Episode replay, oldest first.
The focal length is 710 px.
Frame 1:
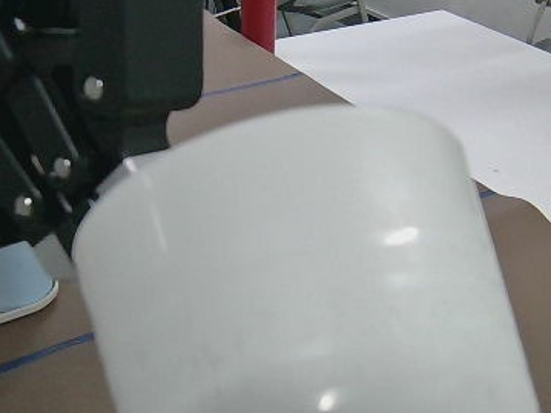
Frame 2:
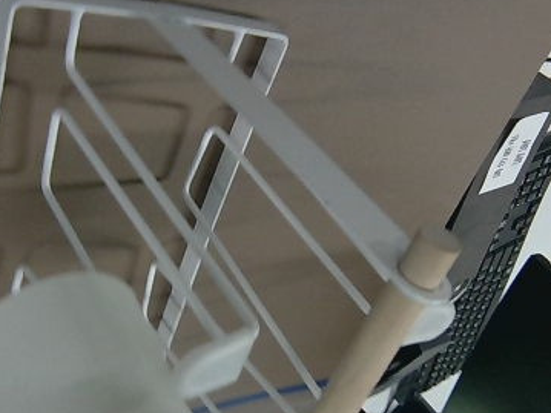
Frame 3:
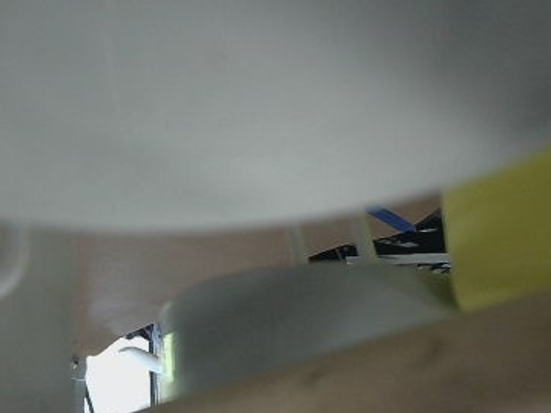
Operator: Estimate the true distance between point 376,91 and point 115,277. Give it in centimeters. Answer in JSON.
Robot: {"answer_cm": 43.8}
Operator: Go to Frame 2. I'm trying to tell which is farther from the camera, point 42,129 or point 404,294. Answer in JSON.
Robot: {"answer": "point 42,129"}
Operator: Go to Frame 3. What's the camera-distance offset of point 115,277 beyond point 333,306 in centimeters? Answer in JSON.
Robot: {"answer_cm": 40.1}
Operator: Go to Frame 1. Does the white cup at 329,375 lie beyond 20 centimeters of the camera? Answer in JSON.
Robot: {"answer": false}
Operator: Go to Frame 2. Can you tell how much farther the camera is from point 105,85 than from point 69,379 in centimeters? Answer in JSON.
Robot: {"answer_cm": 8.4}
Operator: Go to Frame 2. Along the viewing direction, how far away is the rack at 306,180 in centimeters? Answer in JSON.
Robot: {"answer_cm": 22.7}
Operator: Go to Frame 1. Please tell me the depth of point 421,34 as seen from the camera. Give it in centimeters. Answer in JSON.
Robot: {"answer_cm": 161.1}
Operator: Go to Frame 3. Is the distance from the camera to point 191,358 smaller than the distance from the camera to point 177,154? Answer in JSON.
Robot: {"answer": false}
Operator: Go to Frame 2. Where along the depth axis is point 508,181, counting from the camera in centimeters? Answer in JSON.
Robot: {"answer_cm": 67.3}
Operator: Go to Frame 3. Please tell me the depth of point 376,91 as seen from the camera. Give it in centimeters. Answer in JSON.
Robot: {"answer_cm": 9.6}
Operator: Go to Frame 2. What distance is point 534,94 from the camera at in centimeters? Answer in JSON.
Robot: {"answer_cm": 61.1}
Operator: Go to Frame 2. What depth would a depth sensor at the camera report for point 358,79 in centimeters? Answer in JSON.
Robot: {"answer_cm": 40.4}
